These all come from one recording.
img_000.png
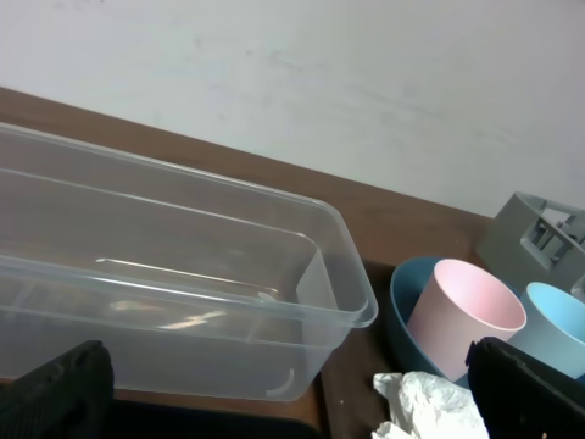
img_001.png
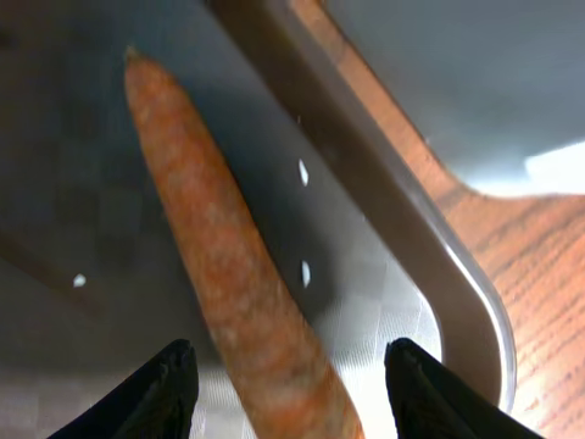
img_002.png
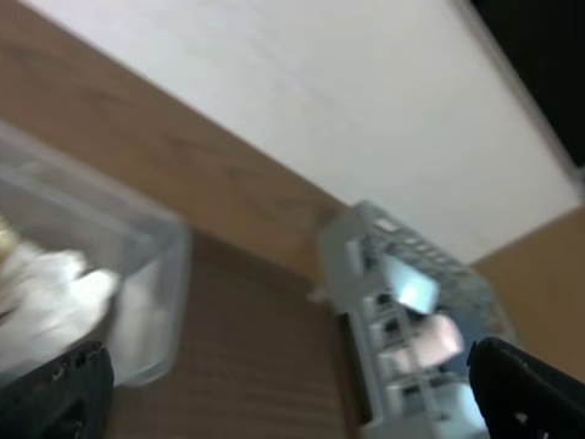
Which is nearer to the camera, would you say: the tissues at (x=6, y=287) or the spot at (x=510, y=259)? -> The tissues at (x=6, y=287)
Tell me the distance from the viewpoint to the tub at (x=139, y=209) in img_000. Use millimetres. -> About 296 mm
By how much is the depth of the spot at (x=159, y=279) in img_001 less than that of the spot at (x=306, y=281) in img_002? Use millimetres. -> 444 mm
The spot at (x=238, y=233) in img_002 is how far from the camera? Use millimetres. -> About 520 mm
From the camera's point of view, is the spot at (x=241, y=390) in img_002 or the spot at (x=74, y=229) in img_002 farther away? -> The spot at (x=241, y=390) in img_002
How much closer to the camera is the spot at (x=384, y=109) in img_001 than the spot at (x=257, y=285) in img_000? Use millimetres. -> 232 mm
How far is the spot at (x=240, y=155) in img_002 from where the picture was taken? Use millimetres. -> About 629 mm
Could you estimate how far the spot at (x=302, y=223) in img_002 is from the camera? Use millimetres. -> About 653 mm
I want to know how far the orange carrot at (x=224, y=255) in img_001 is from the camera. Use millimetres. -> About 96 mm
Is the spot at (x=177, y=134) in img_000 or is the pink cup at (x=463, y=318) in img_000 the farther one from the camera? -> The spot at (x=177, y=134) in img_000
